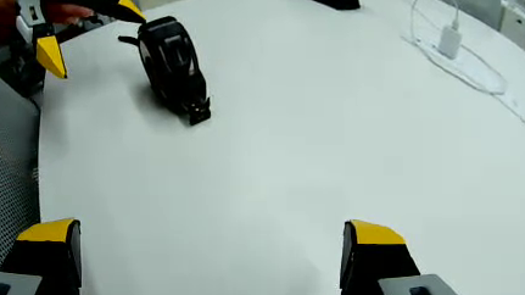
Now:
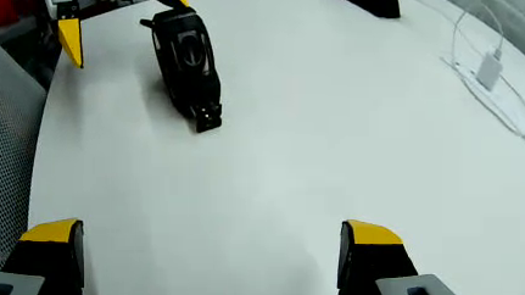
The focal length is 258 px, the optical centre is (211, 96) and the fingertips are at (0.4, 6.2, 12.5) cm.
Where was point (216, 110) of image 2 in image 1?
[205, 103]
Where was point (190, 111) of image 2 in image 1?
[182, 107]
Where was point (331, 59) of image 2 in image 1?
[301, 50]
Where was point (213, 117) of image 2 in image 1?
[204, 110]
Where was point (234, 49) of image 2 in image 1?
[211, 52]
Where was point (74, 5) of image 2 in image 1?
[49, 26]
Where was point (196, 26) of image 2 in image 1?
[179, 31]
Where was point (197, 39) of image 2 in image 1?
[182, 42]
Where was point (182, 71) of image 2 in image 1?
[171, 72]
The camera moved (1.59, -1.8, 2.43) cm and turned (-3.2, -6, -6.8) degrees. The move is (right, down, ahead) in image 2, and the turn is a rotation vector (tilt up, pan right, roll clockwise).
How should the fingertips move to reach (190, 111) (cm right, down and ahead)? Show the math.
Match in image 1: (182, 107)
Lens distortion: small
Corrected for the turn = (182, 107) rotated by (3.2, 6, 6.8) degrees = (209, 91)
Disparity in y = 91 - 111 = -20 px
Pixels from centre = 91 - 96 = -5 px
Depth = (focal length * move down - pixels from centre * move ahead) / disparity = (258 * (-1.8) - (-5) * 2.43) / (-20) = (-464.4 - (-12.15)) / (-20) = -452.25 / (-20) = 22.6 cm
Right of the camera = (x - centre x) * depth / focal length = (190 - 211) * 22.6 / 258 = -1.8 cm
Down from the camera = (y - centre y) * depth / focal length = (111 - 96) * 22.6 / 258 = 1.3 cm
Offset = (right, down, depth) - fingertips = (-1.8, 1.3, 22.6) - (0.4, 6.2, 12.5) = (-2.2, -4.9, 10.1) cm
If I closed now, would that point be between the fingertips? no
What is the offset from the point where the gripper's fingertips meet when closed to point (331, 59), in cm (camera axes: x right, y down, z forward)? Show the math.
Match in image 1: (301, 50)
Lens distortion: too large to triangulate
Depth ~ 30.0 cm
Right of the camera ~ 15.2 cm
Down from the camera ~ -4.7 cm
Offset = (right, down, depth) - fingertips = (15.2, -4.7, 30.0) - (0.4, 6.2, 12.5) = (14.8, -10.9, 17.5) cm
If I closed now, would that point be between the fingertips? no
